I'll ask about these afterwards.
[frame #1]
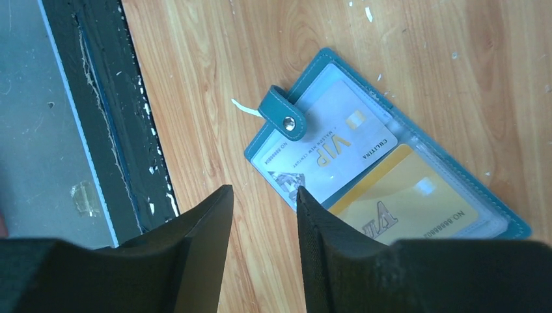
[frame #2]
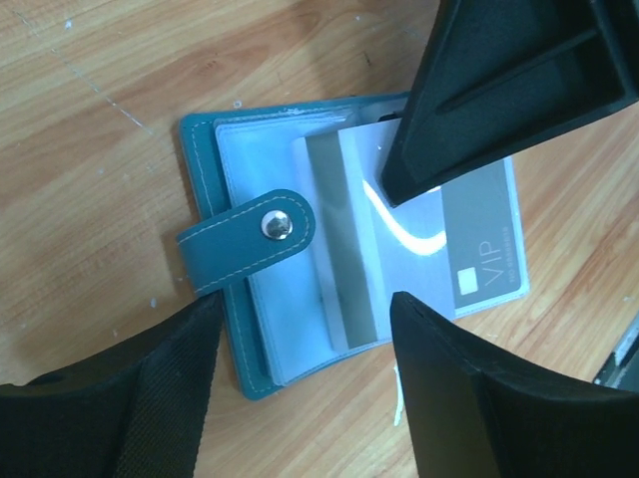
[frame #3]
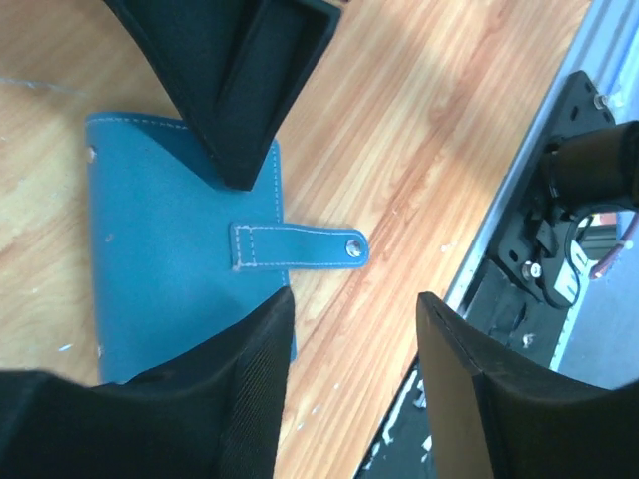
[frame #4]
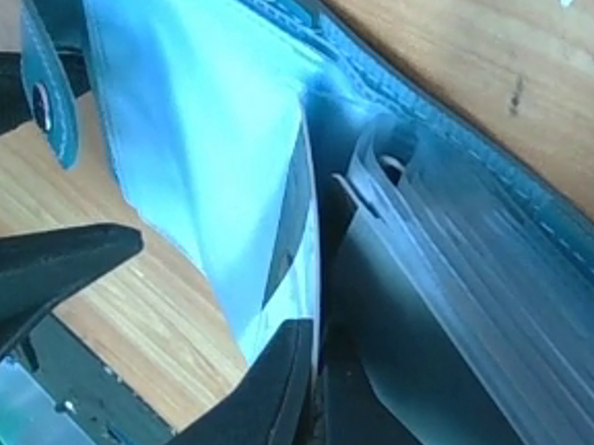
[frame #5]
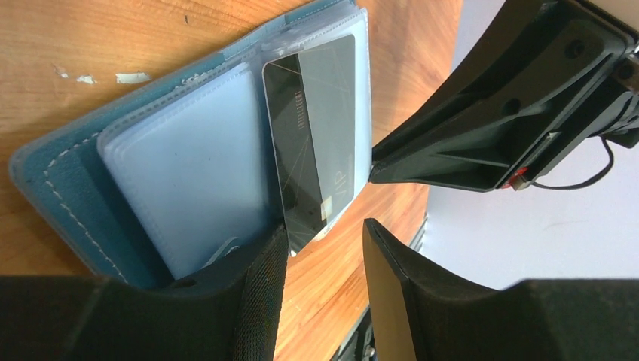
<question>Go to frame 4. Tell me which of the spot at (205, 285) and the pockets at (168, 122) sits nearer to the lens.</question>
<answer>The pockets at (168, 122).</answer>
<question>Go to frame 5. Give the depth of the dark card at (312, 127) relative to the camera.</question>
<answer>5.1 inches.</answer>
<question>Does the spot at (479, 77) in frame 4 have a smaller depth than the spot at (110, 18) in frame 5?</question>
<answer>No.</answer>
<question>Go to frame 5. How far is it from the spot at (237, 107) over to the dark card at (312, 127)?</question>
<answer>1.5 inches.</answer>
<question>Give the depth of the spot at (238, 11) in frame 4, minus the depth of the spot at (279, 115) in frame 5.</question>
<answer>1.1 inches.</answer>
